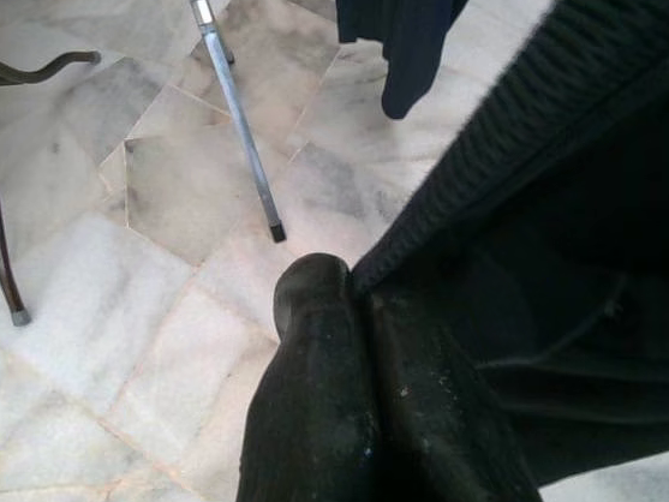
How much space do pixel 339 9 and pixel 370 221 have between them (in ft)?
1.143

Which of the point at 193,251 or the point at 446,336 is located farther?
the point at 193,251

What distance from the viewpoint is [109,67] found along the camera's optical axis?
39.08 inches

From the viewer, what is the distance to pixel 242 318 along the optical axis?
76.7cm

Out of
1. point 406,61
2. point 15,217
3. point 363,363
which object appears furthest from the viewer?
point 15,217

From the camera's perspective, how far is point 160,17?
3.452 ft

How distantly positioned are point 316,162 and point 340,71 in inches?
8.86

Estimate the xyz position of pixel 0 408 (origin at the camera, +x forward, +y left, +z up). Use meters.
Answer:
(0.731, 0.530, -0.251)

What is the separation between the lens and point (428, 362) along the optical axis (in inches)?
2.42

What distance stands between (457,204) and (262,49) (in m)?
1.050

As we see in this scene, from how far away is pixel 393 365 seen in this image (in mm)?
62

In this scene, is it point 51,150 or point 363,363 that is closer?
point 363,363

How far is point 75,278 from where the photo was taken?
2.642 ft

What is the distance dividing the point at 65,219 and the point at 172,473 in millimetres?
487

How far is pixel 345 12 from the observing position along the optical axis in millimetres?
785

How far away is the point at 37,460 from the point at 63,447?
41 millimetres

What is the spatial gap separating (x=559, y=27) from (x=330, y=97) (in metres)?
0.935

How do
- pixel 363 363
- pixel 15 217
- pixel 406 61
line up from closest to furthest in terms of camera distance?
pixel 363 363
pixel 406 61
pixel 15 217

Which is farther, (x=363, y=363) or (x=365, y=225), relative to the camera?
(x=365, y=225)

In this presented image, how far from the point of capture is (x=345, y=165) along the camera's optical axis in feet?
2.904

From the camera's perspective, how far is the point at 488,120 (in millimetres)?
65

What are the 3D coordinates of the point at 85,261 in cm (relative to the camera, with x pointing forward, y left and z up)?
(81.5, 43.3, -1.8)

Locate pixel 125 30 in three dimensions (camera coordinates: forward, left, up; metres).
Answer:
(1.040, 0.459, 0.484)
